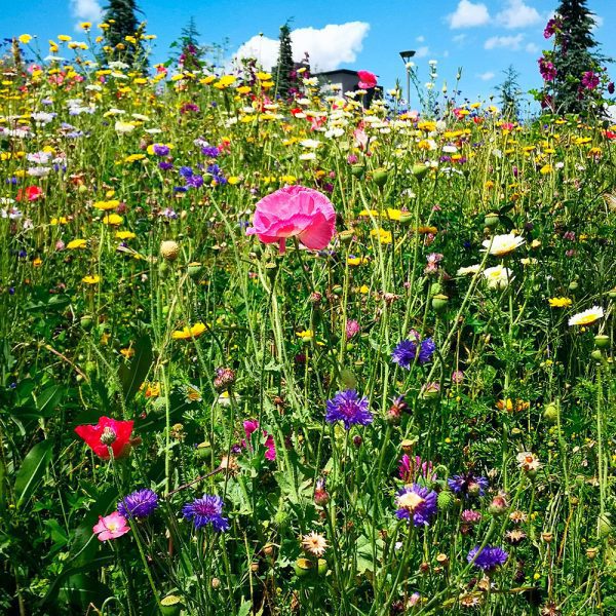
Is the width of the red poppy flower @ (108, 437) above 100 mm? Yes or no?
no
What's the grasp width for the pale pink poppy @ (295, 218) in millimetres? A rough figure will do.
70
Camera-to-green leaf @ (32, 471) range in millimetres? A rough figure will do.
1064
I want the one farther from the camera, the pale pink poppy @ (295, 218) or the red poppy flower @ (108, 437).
pale pink poppy
